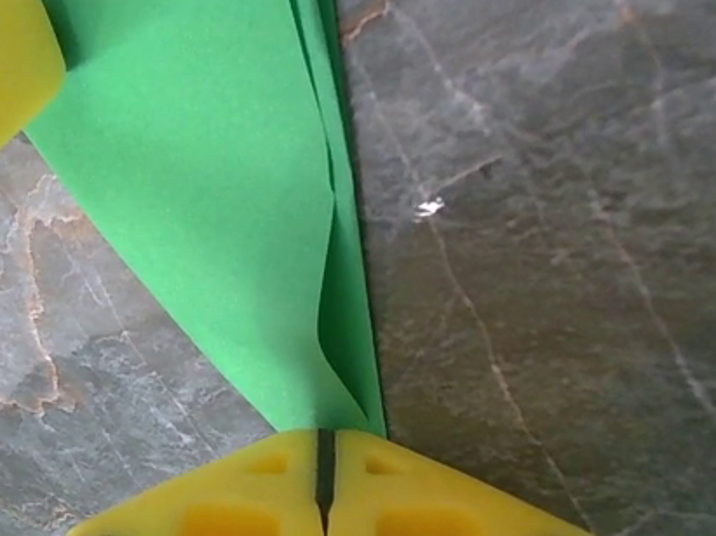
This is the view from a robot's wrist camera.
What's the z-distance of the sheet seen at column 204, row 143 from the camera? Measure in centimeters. The sheet seen at column 204, row 143 sits about 7.9 centimeters away.
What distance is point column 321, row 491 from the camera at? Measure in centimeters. Its depth is about 7.5 centimeters.
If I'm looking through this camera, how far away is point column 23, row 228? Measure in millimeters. I'd estimate 119 millimeters.
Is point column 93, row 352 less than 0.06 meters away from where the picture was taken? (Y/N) N.
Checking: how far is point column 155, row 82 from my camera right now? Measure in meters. 0.079 meters from the camera.
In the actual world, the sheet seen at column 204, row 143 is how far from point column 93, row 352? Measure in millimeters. About 63 millimeters apart.
